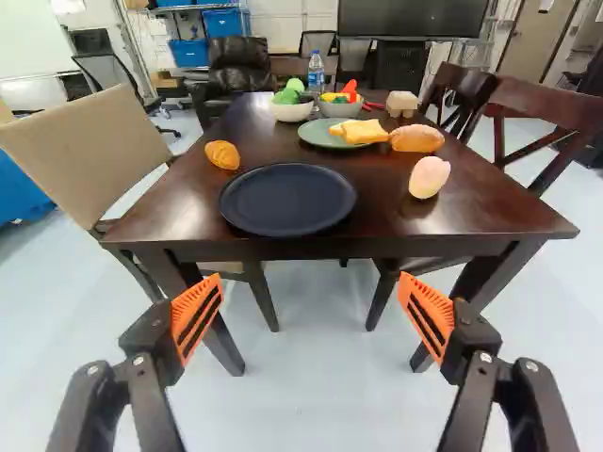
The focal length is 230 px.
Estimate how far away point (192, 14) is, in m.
3.248
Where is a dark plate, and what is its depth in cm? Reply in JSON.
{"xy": [287, 199], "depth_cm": 41.8}
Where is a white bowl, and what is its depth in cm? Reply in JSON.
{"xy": [291, 113], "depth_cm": 76.5}
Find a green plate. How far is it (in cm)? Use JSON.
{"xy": [317, 134], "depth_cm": 68.8}
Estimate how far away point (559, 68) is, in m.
3.373
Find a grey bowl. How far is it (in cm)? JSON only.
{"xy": [341, 109], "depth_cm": 76.5}
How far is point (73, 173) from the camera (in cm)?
56.1
